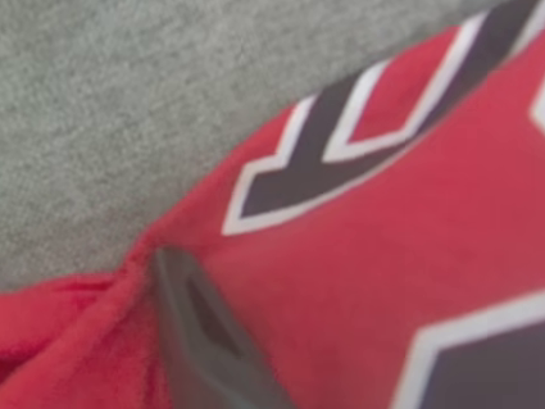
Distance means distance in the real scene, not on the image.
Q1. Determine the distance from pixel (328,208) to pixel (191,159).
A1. Approximately 2.0 cm.

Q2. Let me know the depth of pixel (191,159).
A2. Estimated at 9.4 cm.

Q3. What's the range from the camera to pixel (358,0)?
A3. Approximately 9.9 cm.

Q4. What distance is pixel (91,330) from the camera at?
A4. I'd estimate 8.8 cm.

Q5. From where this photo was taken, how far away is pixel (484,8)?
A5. About 10.6 cm.

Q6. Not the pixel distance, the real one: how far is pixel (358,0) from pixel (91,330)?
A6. Close to 6.2 cm.

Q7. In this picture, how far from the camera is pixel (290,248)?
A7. I'd say 9.5 cm.

